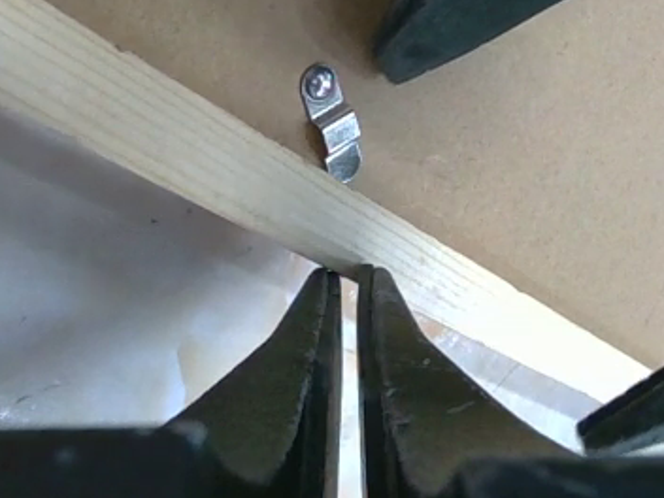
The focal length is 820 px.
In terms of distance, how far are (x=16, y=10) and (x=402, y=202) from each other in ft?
0.29

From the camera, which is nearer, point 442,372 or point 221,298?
point 442,372

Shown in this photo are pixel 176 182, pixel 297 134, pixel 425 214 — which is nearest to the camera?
pixel 176 182

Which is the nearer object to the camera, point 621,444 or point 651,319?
point 621,444

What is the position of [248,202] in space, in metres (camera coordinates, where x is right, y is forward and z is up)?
(-0.013, 0.130, 0.008)

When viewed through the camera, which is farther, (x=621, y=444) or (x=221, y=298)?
(x=221, y=298)

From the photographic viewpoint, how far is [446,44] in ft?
0.47

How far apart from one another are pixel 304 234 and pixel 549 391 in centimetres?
11.2

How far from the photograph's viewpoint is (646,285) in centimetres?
23.5

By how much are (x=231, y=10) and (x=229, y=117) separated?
0.02 meters

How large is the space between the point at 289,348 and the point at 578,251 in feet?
0.40

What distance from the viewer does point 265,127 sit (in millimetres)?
140

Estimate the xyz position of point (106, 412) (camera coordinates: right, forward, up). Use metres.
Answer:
(-0.041, 0.151, -0.029)

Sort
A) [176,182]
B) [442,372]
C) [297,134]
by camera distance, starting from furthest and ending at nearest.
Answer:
[297,134] → [176,182] → [442,372]

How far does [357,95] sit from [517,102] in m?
0.05

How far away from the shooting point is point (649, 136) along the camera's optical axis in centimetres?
21.3

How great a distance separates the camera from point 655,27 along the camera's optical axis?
0.20m

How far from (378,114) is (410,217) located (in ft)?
0.08

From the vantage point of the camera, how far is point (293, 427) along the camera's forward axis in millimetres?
82

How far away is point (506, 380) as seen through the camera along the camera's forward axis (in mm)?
211

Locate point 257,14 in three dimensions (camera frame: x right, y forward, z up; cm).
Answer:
(-1.2, 13.1, 3.9)

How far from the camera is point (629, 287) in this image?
9.05 inches

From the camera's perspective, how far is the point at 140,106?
4.48 inches
